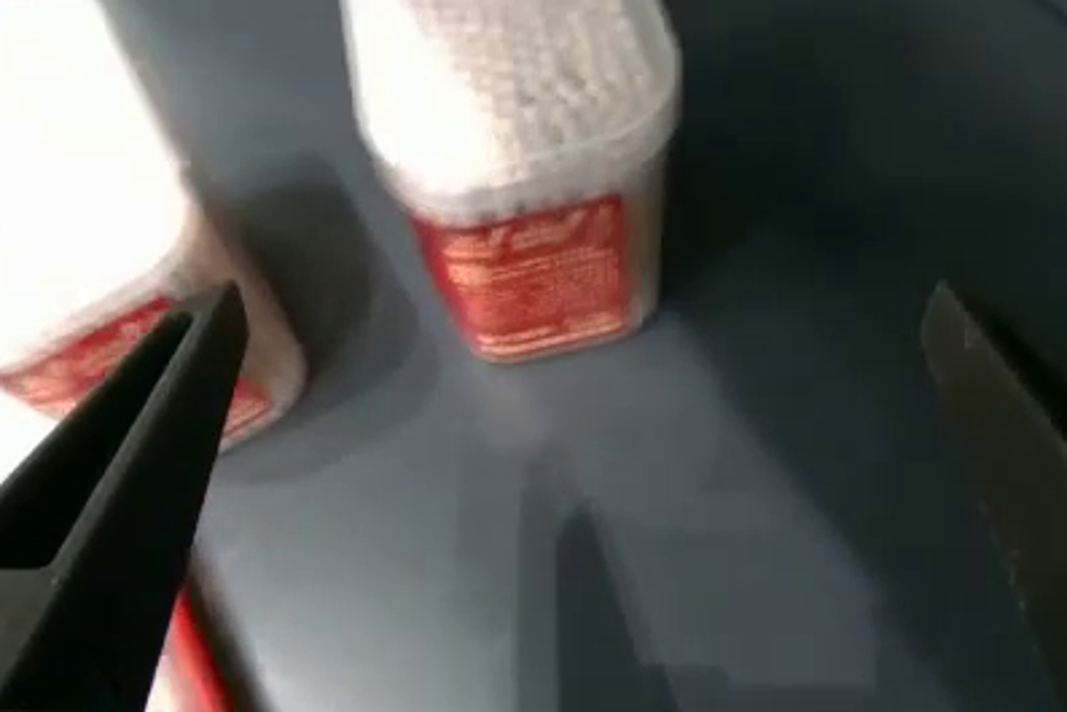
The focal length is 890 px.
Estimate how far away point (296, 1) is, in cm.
31.8
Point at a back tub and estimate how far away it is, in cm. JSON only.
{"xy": [514, 103], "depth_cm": 17.6}
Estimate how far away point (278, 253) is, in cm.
26.8
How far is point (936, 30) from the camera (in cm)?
25.8
